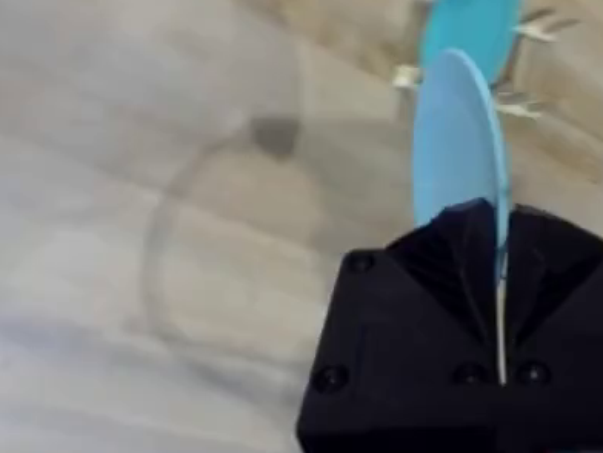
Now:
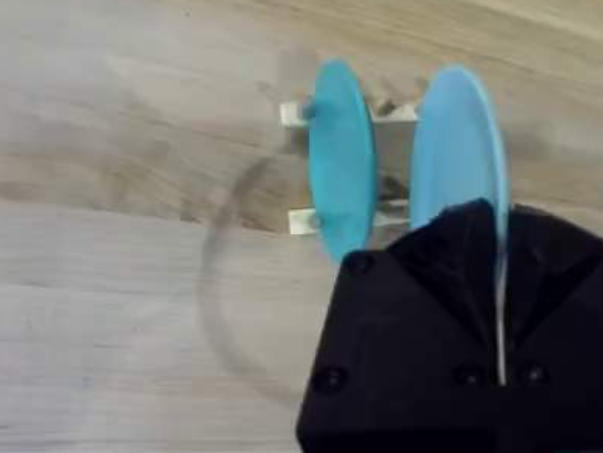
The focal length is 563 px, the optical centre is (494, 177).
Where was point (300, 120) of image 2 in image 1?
out of view
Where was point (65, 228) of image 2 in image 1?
[229, 16]
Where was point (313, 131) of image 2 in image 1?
[437, 8]
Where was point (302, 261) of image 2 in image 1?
[397, 113]
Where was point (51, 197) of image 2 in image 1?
out of view
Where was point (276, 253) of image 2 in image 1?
[375, 97]
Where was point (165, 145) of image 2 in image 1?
out of view
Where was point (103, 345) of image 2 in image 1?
[230, 120]
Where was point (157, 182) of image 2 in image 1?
[307, 6]
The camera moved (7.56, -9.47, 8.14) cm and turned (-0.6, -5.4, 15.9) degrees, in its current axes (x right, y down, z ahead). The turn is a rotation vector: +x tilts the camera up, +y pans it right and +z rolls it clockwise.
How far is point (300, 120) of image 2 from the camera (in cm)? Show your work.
Match in image 1: out of view, so can't triangulate
Estimated depth ≈ 35.1 cm
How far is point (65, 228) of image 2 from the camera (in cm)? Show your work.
Match in image 1: (229, 16)
Lens distortion: small
Corrected for the turn = (229, 16) rotated by (0.6, 5.4, -15.9) degrees = (257, 85)
Parallax in x = 257 - 65 = 192 px
Pixels from centre = 257 - 494 = -237 px
Depth = (focal length * move right - pixels from centre * move ahead) / parallax = (563 * 7.56 - (-237) * 8.14) / 192 = (4256.28 - (-1929.18)) / 192 = 6185.46 / 192 = 32.2 cm
